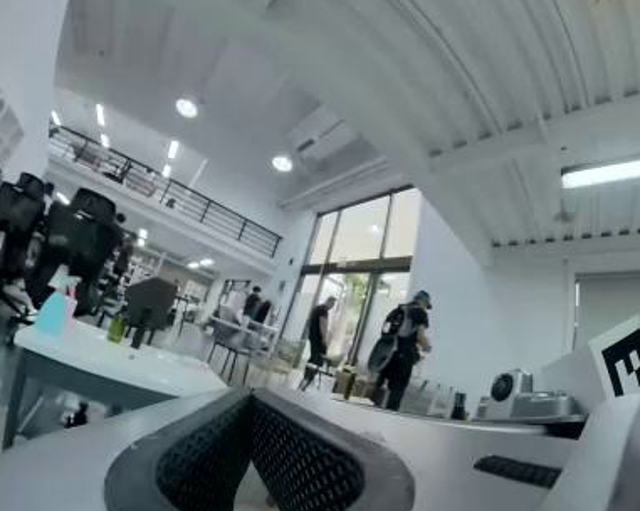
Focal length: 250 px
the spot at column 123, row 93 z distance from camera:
4.67 m.
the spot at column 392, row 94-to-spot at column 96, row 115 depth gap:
3.07 m.
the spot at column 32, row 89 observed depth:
1.45 m.
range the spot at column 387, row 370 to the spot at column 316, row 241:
5.00 m.
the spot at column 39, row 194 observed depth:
1.07 m.
